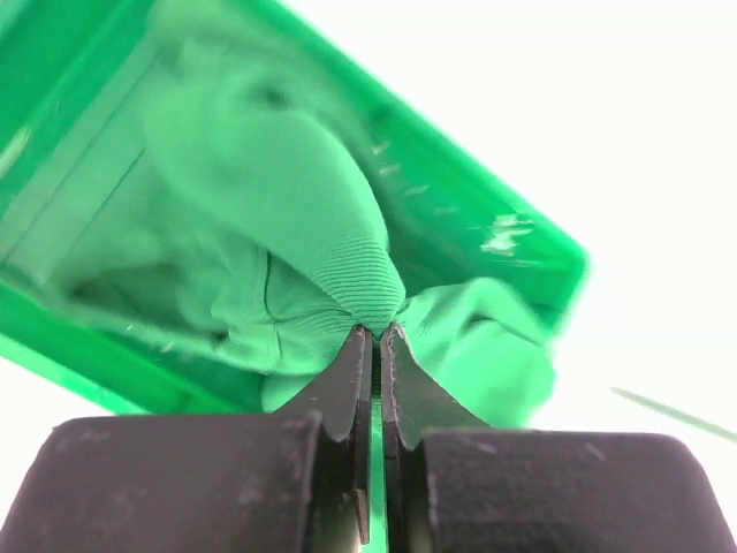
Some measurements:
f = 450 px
What's the depth of the point at (636, 233) in this frame? Reply in plain English.
From the lens, the point at (636, 233) is about 0.414 m away.
What's the distance to the point at (592, 126) from the camera position? Reply in plain English.
The point at (592, 126) is at a depth of 0.397 m.
Tell me the distance between the point at (608, 406) and the point at (358, 90). Reply in plain English.
The 3D distance between the point at (608, 406) and the point at (358, 90) comes to 0.351 m.
If I'm looking through this camera, how far away is the point at (198, 399)? Reply in plain English.
The estimated depth of the point at (198, 399) from the camera is 0.296 m.
Between the point at (560, 239) and the point at (608, 406), which is nearer the lens? Reply in plain English.
In this photo, of the point at (608, 406) and the point at (560, 239), the one closer to the camera is the point at (560, 239).
The point at (358, 90) is less than 0.6 m from camera, true? (Y/N)
Y
Is the point at (495, 388) less than 0.5 m out from the lens? (Y/N)
Y
